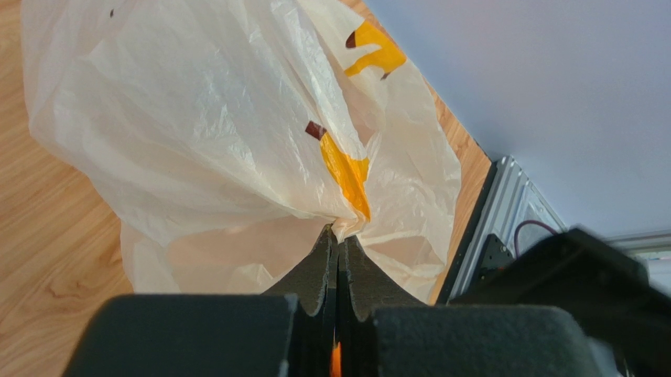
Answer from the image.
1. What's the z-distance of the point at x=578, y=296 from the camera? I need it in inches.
6.6 in
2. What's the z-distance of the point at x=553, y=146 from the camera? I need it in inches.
26.2 in
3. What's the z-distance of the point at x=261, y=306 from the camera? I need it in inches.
1.3 in
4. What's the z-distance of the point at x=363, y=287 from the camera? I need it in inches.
3.2 in
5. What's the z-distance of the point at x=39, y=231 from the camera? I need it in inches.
11.0 in
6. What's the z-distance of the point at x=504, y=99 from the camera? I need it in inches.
25.2 in
